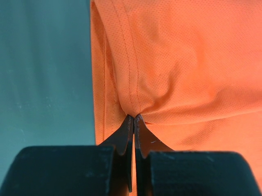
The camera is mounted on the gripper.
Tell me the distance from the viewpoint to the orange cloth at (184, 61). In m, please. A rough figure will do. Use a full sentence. The range from the camera to the orange cloth at (184, 61) is 0.14 meters.
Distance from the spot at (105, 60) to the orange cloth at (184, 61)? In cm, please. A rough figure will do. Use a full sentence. The distance separating the orange cloth at (184, 61) and the spot at (105, 60) is roughly 7 centimeters.
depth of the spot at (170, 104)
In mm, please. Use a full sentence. From where the picture was taken, the spot at (170, 104) is about 150 millimeters away.
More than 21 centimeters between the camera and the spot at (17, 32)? no
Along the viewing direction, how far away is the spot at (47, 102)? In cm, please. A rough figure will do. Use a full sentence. The spot at (47, 102) lies at roughly 13 centimeters from the camera.
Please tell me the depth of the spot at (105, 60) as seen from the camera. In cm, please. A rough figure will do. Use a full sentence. The camera sees the spot at (105, 60) at a depth of 13 centimeters.
